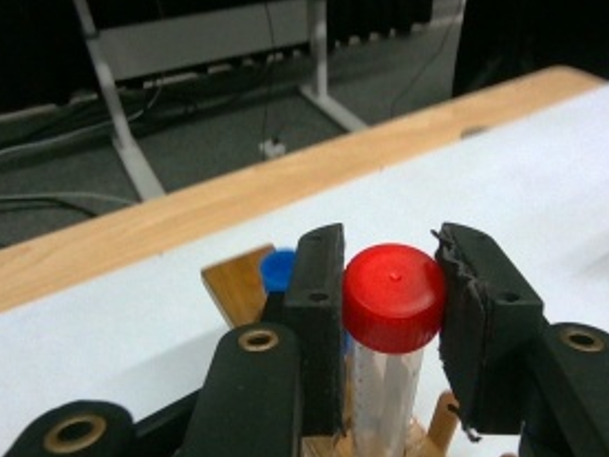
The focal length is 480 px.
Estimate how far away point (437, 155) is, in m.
0.449
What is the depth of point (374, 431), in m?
0.112
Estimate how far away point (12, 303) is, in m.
0.333
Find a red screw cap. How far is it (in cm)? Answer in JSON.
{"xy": [393, 277], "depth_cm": 8.9}
